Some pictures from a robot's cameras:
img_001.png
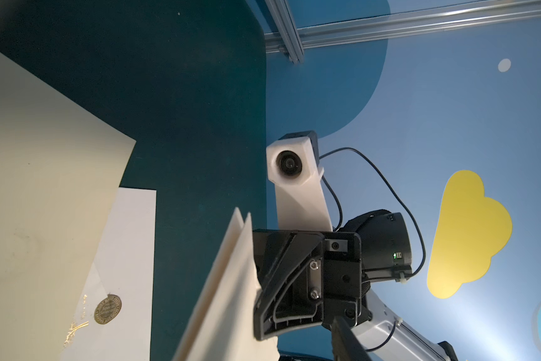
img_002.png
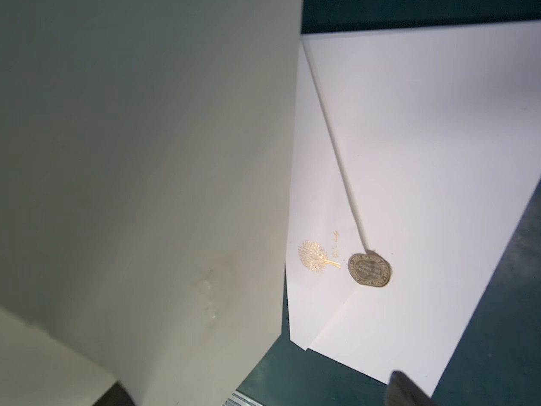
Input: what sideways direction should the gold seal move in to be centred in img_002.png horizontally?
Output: left
